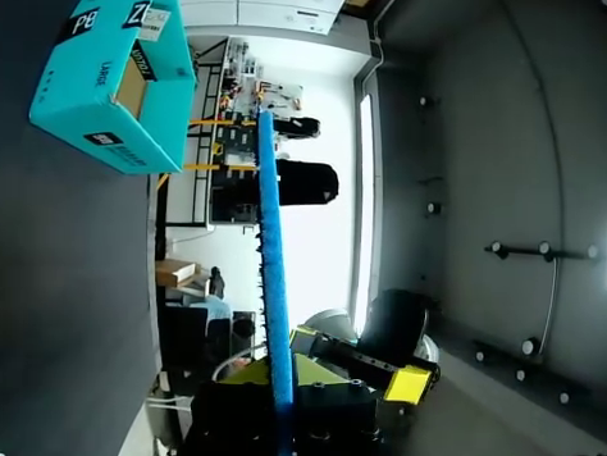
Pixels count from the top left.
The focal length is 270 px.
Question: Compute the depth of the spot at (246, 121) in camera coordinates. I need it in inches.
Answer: 101.0

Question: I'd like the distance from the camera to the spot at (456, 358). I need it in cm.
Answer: 199.8

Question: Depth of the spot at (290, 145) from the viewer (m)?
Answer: 3.284

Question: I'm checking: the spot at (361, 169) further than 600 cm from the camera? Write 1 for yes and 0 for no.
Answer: 0

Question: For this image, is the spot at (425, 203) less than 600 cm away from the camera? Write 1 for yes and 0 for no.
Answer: 1

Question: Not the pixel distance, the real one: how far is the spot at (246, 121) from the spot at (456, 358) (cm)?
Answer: 306.6

